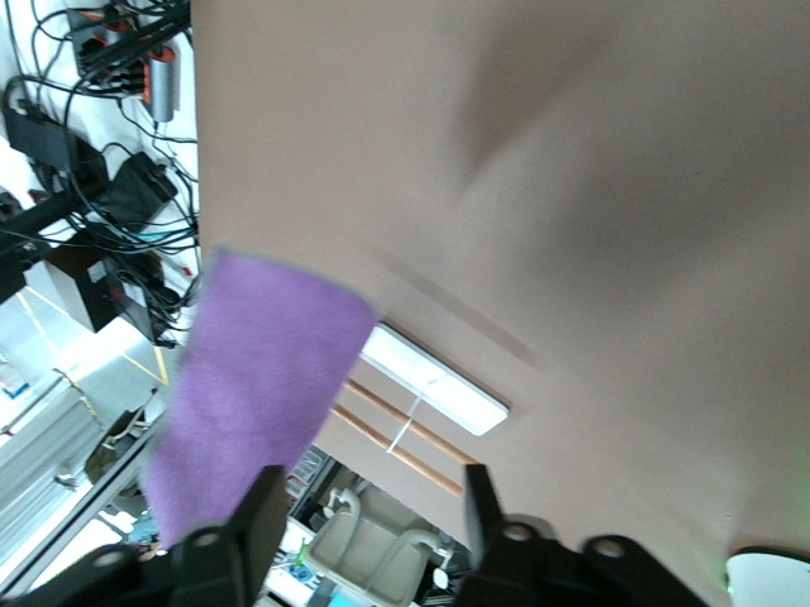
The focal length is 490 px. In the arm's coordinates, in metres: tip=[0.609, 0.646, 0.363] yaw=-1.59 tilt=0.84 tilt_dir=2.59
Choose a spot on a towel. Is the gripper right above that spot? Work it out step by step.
Towel: at (253, 392)
Where the gripper would land: (615, 89)
Error right in the picture ≈ -0.077 m
Error up in the picture ≈ -0.025 m
Picture right, in the arm's axes = (cos(yaw), sin(yaw)) = (cos(-1.59), sin(-1.59)) = (-0.019, -1.000)
Picture up, in the arm's axes = (-sin(yaw), cos(yaw)) = (1.000, -0.019)
Move = error right × picture right + error up × picture up = -0.077 × (-0.019, -1.000) + (-0.025) × (1.000, -0.019) = (-0.024, 0.077) m
Target = tip + move = (0.609, 0.646) + (-0.024, 0.077) = (0.585, 0.723) m
Length of the move = √((-0.024)² + 0.077²) = 0.081 m
Lined up (within 0.02 m)? 0.081 ≥ 0.02, so no
